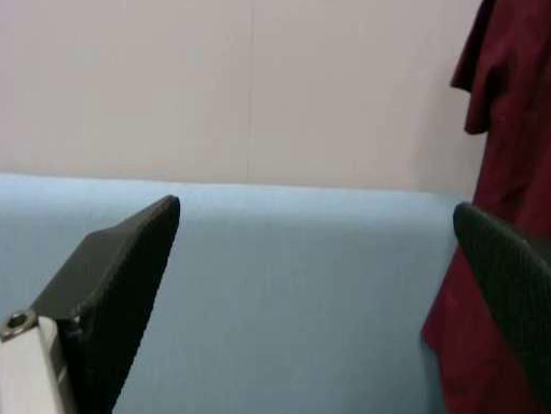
[INFO] pixel x=210, y=47 depth value: 0.729 meters
[INFO] viewer distance to pixel x=142, y=71: 0.726 meters
[INFO] pixel x=234, y=203 depth from viewpoint: 0.657 meters
[INFO] lens-to-pixel x=377, y=126 distance: 0.788 meters
[INFO] camera range to pixel x=189, y=280: 0.665 meters
[INFO] distance camera to pixel x=50, y=52: 0.704 meters
[INFO] pixel x=4, y=26 depth estimate: 0.687 meters
[INFO] pixel x=142, y=71 to pixel x=234, y=203 straight line: 0.292 meters
